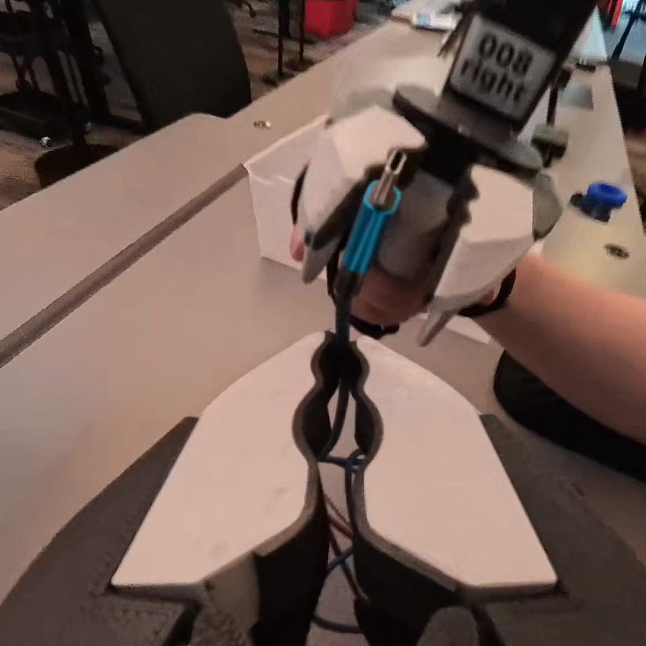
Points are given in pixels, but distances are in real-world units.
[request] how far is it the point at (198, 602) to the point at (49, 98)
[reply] Roughly 281.8 cm.
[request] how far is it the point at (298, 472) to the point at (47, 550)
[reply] Roughly 4.0 cm.
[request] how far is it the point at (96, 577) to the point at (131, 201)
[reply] Roughly 58.8 cm.
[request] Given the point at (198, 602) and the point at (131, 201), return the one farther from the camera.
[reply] The point at (131, 201).
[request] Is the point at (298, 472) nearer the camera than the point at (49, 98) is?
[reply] Yes.
